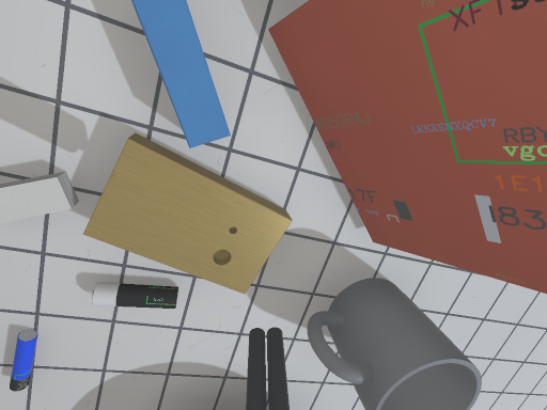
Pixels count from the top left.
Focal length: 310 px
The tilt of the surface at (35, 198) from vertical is 90°.
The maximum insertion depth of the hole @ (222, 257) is 7 mm.
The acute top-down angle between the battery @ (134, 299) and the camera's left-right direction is 13°.
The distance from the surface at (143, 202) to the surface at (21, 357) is 137 mm.
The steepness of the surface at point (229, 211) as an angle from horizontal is 0°.
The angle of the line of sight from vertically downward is 25°.
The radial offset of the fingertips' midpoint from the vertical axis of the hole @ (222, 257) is 16 mm.
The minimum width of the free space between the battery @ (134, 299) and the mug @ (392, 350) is 88 mm.
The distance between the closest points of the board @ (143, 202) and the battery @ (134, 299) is 20 mm.
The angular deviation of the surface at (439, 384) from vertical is 0°.
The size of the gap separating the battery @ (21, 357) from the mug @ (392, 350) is 176 mm.
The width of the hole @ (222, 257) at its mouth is 11 mm.
